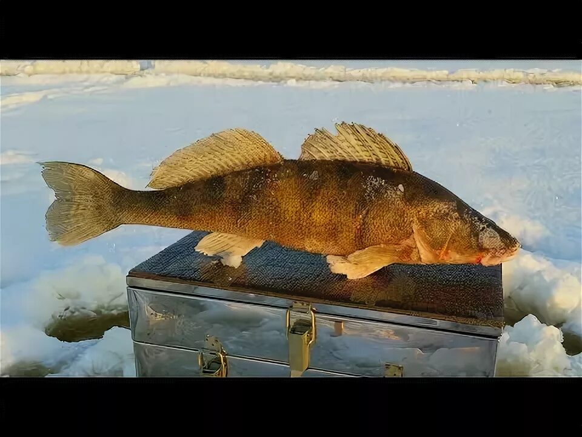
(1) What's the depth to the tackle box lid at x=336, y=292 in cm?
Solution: 91.1cm.
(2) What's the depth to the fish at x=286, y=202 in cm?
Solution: 91.4cm.
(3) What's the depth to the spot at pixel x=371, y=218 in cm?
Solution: 89.8cm.
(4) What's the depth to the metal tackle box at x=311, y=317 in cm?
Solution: 89.3cm.
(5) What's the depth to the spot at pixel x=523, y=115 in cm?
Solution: 108.5cm.
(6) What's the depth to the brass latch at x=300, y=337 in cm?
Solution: 88.8cm.
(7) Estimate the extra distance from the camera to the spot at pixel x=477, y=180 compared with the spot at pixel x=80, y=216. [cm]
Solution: 20.4cm.
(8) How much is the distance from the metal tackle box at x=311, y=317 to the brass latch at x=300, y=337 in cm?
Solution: 2.6cm.
